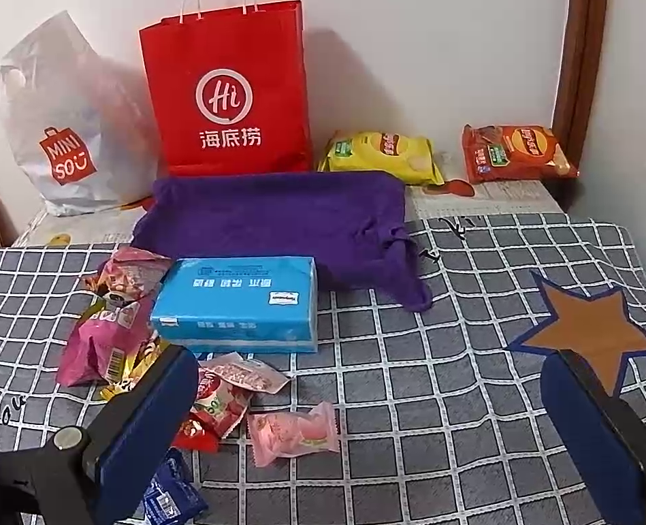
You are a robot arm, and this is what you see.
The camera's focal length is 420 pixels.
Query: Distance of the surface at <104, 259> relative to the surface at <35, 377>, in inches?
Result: 7.8 in
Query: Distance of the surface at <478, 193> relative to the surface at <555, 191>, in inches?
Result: 9.1 in
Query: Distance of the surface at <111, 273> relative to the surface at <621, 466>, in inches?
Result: 16.5 in
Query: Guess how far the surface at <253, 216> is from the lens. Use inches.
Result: 22.8 in
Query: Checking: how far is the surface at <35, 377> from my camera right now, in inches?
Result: 14.9 in
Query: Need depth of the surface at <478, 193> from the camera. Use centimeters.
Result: 60.5 cm
